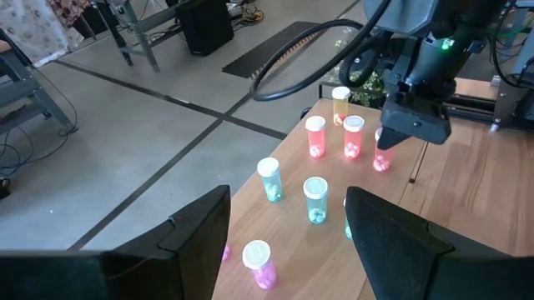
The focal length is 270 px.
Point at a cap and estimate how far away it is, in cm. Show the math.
Location: (268, 165)
Edges: (257, 167), (278, 167)
Span in the image = 278 − 257 = 21 px
Physical span ≈ 2.7 cm
Distance from the camera = focal length × physical span / span in the image = 270 × 2.7 / 21 = 34.7 cm
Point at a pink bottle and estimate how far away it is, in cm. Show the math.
Location: (256, 251)
Edges: (249, 267), (272, 262)
Span in the image = √((272 − 249)² + (267 − 262)²) = 24 px
Physical span ≈ 2.2 cm
Distance from the camera = focal length × physical span / span in the image = 270 × 2.2 / 24 = 24.8 cm
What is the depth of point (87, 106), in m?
2.806
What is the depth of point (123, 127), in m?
2.396
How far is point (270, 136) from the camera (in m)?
1.989
